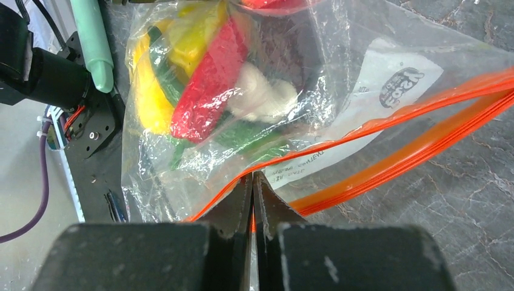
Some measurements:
Hauling the orange zip strip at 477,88 over to the red pepper at 208,91, which side of the orange zip strip is the trailing side, left or right?
right
From the camera's angle, does the orange zip strip head right if it's pushed at the red pepper at 208,91?
no
